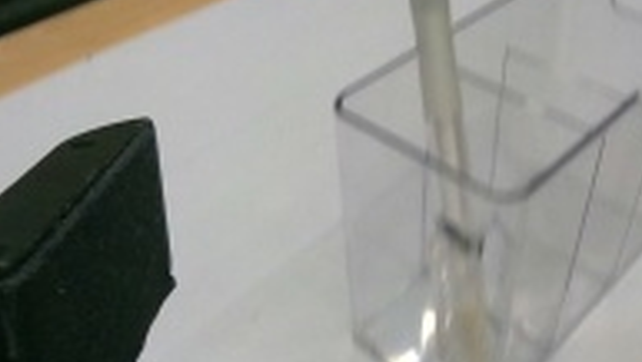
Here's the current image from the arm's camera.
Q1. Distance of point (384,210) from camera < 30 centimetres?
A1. yes

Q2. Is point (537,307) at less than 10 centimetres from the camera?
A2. no

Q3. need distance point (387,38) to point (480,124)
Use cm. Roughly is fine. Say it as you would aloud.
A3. twenty-one centimetres

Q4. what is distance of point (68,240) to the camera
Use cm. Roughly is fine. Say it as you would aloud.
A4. eight centimetres

